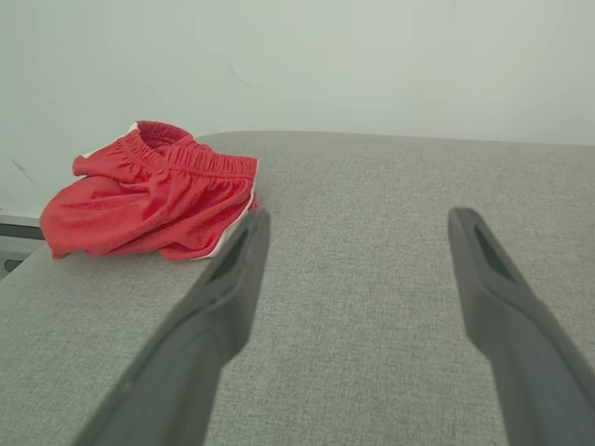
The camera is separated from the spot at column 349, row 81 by 63.3 centimetres.
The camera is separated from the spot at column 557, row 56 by 53.3 centimetres.
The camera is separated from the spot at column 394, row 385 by 22.5 centimetres.
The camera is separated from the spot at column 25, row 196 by 94.6 centimetres.
